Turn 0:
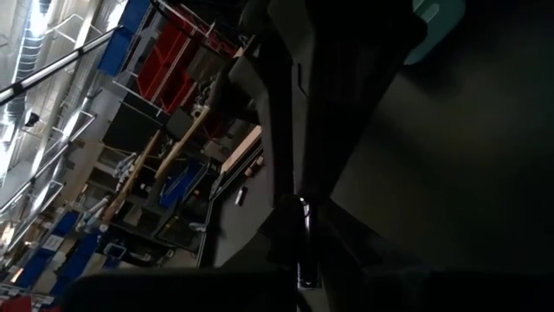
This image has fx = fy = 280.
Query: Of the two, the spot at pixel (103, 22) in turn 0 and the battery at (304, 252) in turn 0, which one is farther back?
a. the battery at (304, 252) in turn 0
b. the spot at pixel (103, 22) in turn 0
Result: b
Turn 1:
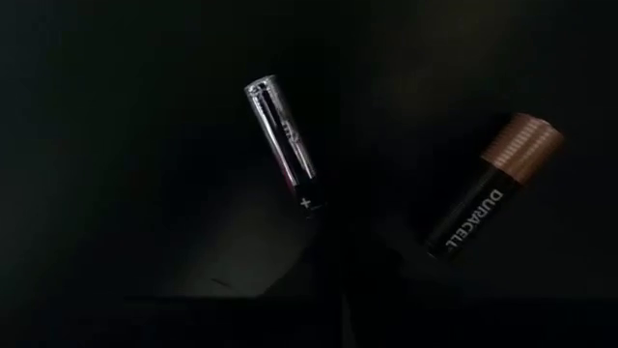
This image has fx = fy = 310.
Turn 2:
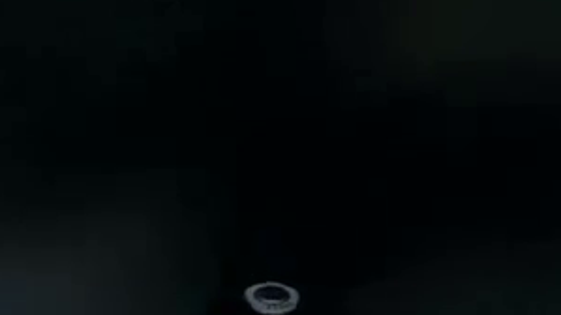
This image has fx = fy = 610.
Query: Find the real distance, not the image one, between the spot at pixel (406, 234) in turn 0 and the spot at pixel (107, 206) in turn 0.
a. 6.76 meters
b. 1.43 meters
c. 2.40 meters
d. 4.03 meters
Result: d
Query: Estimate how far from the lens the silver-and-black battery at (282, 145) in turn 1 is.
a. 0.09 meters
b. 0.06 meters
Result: a
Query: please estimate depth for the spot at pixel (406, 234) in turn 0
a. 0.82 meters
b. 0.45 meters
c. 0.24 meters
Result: c
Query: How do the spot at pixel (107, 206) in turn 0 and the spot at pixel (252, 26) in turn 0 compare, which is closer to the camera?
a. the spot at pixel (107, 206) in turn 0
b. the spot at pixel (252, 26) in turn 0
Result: b
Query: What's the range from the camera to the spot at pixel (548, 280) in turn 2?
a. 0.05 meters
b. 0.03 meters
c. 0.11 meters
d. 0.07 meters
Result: c
